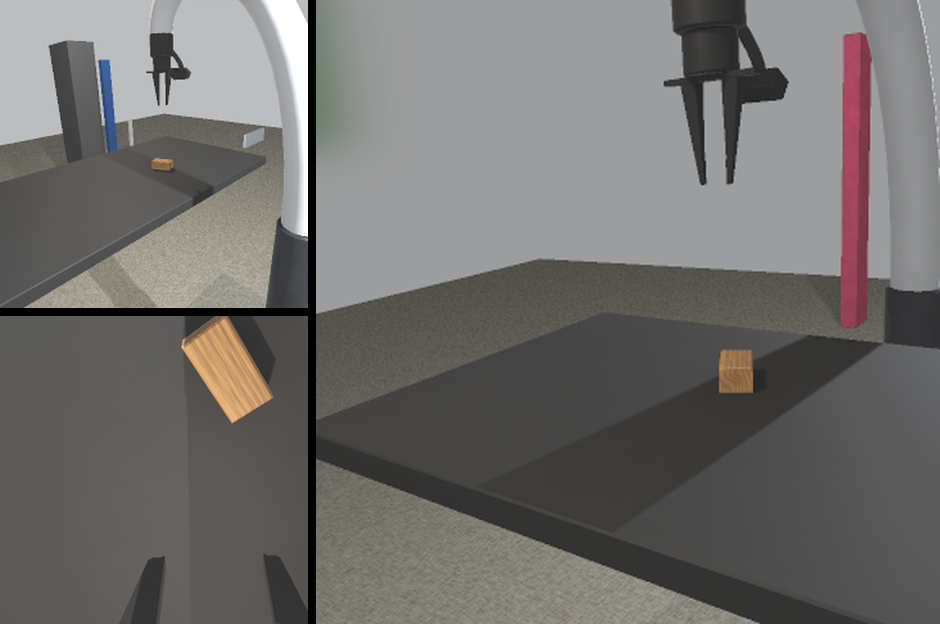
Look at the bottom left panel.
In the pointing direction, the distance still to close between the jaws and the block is 190mm.
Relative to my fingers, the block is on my right.
